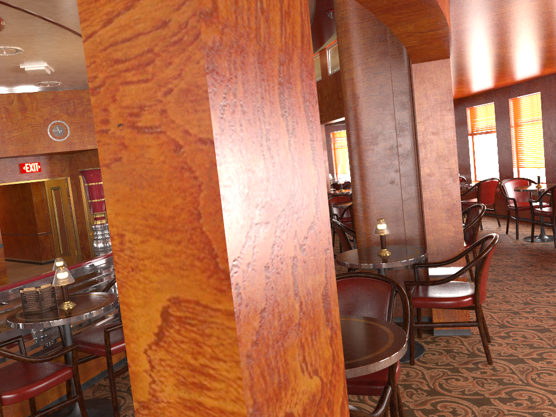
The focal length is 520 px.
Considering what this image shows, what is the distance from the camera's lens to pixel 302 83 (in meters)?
0.99

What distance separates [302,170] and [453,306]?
277 centimetres

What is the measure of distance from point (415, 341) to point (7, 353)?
277cm

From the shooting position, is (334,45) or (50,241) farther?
(50,241)

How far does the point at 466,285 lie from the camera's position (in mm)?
3691

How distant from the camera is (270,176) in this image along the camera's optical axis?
887mm

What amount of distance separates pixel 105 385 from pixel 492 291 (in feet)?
11.6

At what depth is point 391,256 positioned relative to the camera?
3.63 meters

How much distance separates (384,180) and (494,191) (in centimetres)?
488

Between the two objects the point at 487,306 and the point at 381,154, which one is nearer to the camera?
the point at 381,154

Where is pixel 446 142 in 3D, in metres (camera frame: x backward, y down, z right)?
(-3.84, -0.48, 1.23)

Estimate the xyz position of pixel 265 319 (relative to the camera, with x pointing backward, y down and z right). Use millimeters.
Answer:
(-856, 182, -21)

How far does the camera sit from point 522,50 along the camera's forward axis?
5.10 meters

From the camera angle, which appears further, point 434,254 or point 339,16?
point 339,16

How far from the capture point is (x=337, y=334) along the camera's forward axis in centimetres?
107

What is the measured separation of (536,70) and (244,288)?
23.9 feet

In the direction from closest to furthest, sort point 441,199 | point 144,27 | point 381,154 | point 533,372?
point 144,27, point 533,372, point 441,199, point 381,154

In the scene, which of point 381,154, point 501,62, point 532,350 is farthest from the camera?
point 501,62

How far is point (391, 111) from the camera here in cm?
424

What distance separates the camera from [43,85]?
29.6ft

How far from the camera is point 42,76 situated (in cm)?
831

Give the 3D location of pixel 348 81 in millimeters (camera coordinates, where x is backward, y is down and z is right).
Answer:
(-4329, -1049, 583)

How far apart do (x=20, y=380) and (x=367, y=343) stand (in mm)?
1926
